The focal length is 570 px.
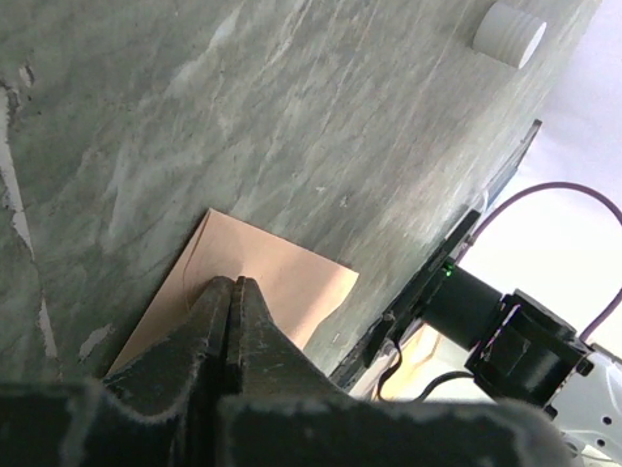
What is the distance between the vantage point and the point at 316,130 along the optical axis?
148 millimetres

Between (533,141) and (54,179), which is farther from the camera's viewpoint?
(533,141)

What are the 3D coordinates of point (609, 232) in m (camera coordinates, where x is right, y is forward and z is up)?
(0.371, 0.742, 0.002)

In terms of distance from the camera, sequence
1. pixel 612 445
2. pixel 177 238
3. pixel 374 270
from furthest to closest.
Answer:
pixel 612 445 → pixel 374 270 → pixel 177 238

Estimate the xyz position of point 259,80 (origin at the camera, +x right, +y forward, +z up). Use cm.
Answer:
(-1.0, 11.0, 3.0)

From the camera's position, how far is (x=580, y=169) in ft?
2.350

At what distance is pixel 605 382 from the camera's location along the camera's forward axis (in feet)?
1.505

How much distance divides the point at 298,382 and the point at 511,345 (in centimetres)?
45.4

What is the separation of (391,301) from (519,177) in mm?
389

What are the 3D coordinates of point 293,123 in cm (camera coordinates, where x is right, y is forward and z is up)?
(-0.4, 13.4, 2.6)

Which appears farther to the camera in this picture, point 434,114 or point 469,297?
point 469,297

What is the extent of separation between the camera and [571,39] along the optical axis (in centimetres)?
50.9

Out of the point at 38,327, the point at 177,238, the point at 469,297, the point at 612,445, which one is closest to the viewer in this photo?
the point at 38,327

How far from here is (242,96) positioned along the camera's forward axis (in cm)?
10.8

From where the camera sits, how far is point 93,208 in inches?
3.48

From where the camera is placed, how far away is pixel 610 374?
460 millimetres

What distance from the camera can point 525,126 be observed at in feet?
1.999

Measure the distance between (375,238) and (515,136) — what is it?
1.169 feet

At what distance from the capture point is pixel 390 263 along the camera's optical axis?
0.358 m

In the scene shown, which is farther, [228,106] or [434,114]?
[434,114]

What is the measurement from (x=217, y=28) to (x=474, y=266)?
846 millimetres

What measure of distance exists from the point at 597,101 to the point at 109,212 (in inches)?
27.02
